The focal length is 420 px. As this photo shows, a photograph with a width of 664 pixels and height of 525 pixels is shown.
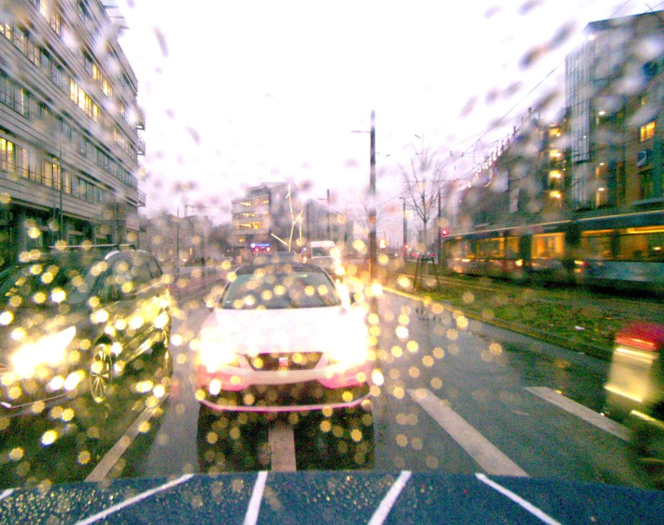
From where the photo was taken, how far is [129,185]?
40.9 m

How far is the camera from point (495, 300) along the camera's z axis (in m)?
15.2

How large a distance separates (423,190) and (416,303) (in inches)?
185

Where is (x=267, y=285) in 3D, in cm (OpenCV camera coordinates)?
(-83, 29, 522)

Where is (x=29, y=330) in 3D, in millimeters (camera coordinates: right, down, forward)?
(-2987, 677, 3740)

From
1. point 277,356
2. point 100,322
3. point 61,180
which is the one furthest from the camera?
point 61,180

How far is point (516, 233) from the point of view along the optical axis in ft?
79.0

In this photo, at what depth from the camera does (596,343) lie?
11.0 feet

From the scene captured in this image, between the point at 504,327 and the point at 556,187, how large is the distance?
227 ft

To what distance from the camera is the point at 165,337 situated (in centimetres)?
688

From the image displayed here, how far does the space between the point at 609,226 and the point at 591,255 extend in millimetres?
1403

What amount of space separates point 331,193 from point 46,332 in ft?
169

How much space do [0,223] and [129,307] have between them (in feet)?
67.4

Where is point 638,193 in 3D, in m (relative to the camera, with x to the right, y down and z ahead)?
(33.77, -7.77, 54.30)

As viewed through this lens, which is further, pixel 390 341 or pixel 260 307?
pixel 390 341

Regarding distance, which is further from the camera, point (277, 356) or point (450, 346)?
point (450, 346)

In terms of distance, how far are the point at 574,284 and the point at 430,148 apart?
28.3 ft

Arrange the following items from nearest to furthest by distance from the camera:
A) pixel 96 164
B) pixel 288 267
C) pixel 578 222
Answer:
pixel 288 267 < pixel 578 222 < pixel 96 164

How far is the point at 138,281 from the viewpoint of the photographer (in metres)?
6.06

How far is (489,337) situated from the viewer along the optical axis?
8.54 metres

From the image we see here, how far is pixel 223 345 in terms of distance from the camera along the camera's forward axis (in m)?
3.96

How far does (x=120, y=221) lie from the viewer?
2629 centimetres

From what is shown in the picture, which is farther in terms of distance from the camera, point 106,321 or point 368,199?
point 368,199
